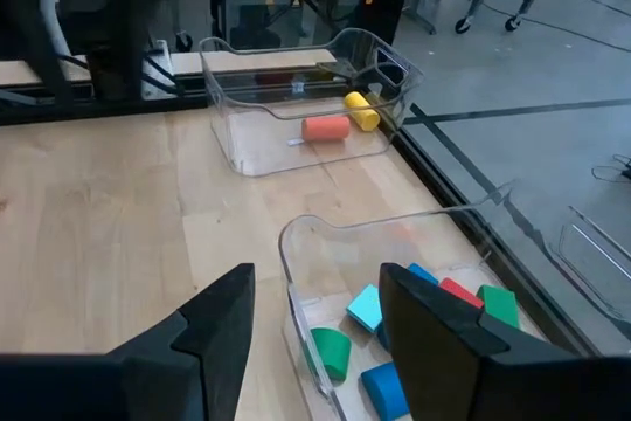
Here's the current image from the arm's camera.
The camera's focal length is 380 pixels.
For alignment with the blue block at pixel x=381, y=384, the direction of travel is right.
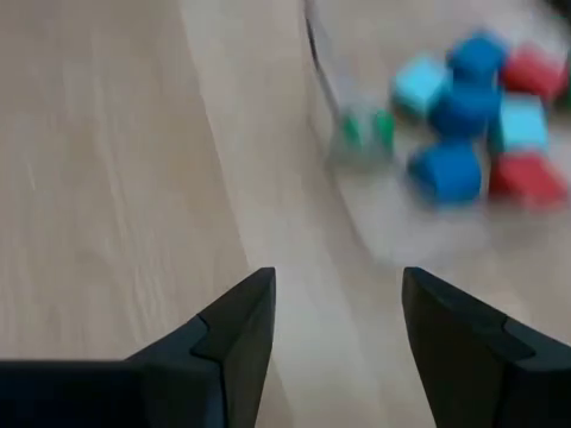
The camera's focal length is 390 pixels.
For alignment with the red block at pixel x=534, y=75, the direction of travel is right.
